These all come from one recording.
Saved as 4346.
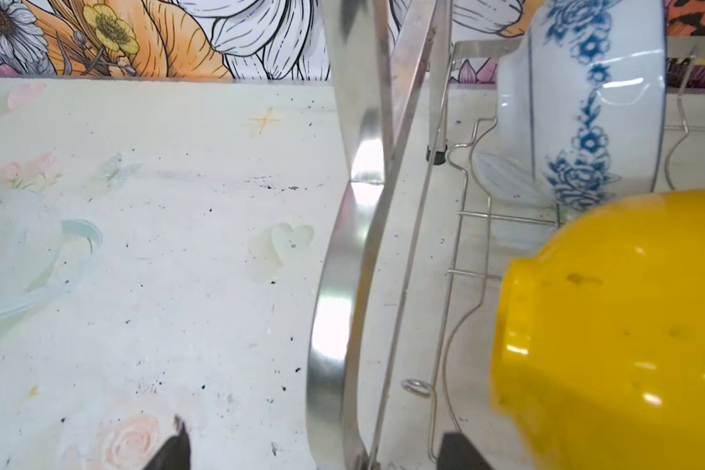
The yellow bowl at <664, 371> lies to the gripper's right.
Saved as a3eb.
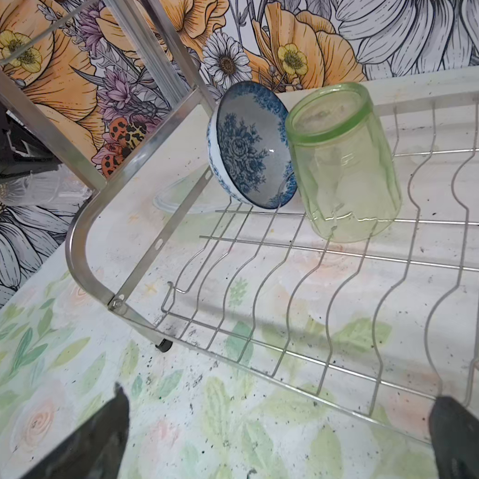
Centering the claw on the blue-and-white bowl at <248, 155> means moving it 3.2 centimeters left and 0.5 centimeters up.
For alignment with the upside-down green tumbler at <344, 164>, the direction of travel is right.
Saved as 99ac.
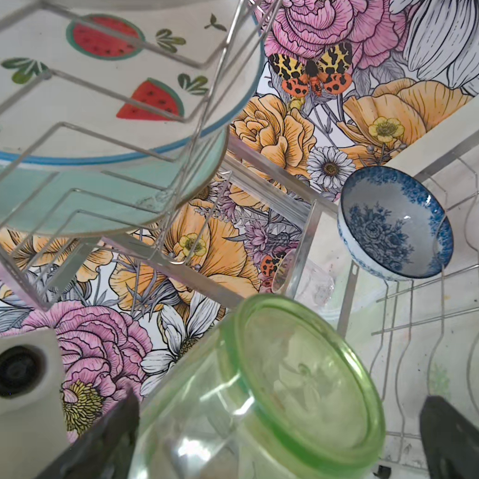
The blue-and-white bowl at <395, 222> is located 28.9 centimeters from the end effector's fingertips.
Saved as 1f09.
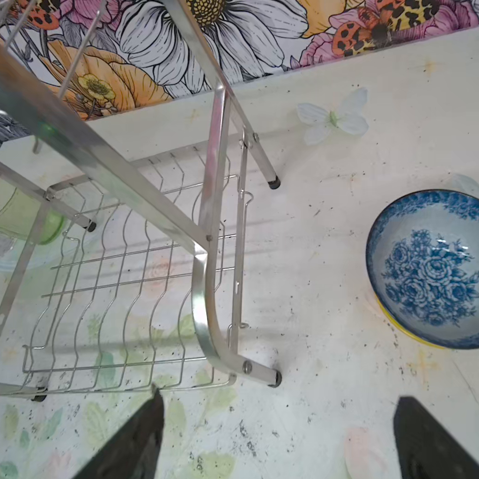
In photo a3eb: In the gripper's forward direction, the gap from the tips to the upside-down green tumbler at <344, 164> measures 14.7 centimeters.
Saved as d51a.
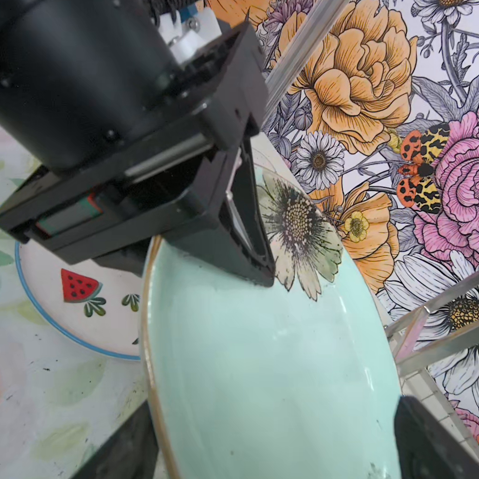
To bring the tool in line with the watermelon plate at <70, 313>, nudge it left.
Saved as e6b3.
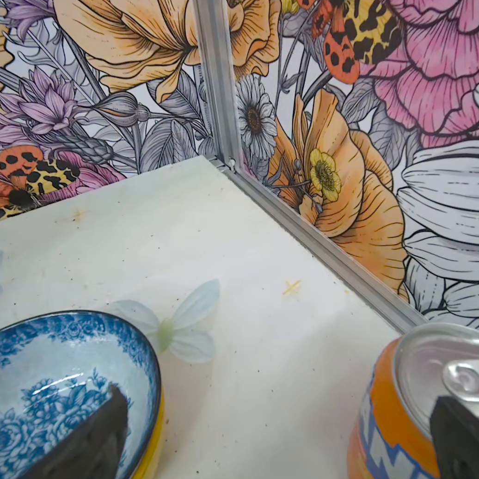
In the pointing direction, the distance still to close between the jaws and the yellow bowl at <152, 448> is 3.3 centimeters.
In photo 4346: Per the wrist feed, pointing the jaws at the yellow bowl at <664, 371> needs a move up.
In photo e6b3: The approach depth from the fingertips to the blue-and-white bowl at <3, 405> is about 5.9 centimeters.
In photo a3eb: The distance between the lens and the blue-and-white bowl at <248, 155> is 35.7 centimeters.
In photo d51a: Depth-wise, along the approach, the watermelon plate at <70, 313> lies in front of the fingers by 15.3 centimeters.
